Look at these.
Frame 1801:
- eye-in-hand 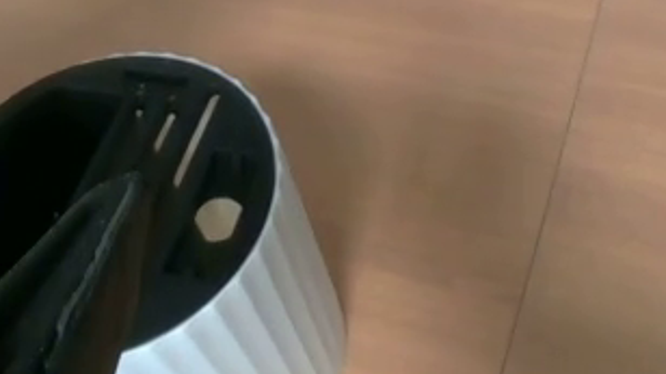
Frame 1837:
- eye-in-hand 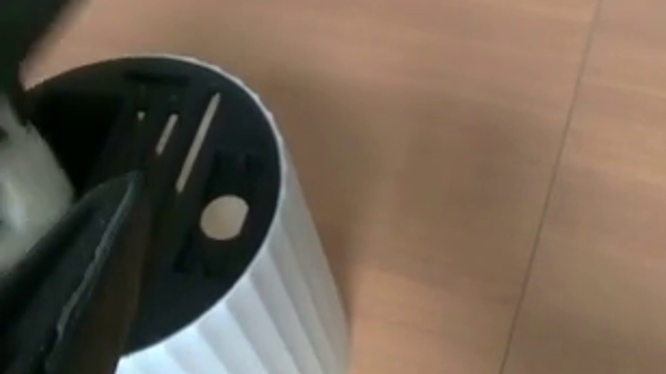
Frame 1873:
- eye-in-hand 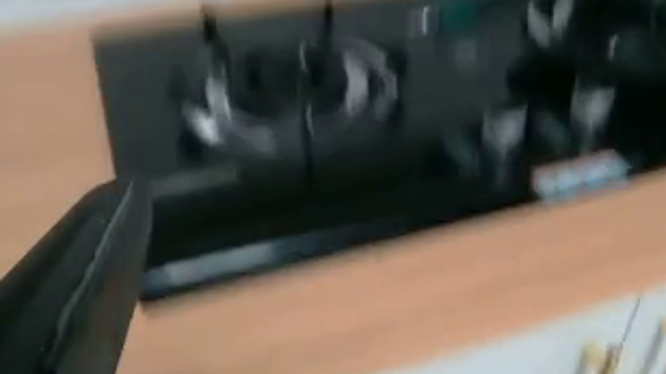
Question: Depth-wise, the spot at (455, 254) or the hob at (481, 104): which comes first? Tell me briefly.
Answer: It's the spot at (455, 254).

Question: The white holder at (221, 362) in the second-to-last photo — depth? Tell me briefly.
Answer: That's 279 mm.

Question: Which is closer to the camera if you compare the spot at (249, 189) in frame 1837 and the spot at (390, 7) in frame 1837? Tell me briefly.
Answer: The spot at (249, 189) in frame 1837, I think.

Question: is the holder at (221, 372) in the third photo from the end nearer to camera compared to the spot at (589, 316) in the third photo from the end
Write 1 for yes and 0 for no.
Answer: 1

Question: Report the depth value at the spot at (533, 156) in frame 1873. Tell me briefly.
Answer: About 615 mm.

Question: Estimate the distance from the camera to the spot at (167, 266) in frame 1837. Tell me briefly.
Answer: Approximately 265 mm.

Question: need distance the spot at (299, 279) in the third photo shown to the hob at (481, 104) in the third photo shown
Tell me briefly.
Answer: 267 mm

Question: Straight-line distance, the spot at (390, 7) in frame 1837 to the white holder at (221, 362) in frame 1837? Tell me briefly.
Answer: They're about 409 mm apart.

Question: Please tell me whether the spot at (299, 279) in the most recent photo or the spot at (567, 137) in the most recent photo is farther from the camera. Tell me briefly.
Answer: It's the spot at (567, 137) in the most recent photo.

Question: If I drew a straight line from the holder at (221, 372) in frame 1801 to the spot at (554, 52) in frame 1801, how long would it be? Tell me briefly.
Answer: That's roughly 392 mm.

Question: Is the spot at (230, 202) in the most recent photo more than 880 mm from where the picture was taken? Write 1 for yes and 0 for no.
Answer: 0

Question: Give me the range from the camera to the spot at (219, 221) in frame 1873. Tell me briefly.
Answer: The depth is 556 mm.

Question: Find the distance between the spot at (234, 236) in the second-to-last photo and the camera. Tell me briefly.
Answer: Its depth is about 268 mm.

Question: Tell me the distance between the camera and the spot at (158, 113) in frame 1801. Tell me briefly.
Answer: Looks like 303 mm.

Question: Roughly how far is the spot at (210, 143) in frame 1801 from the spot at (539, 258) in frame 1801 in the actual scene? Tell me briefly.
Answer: Roughly 264 mm.

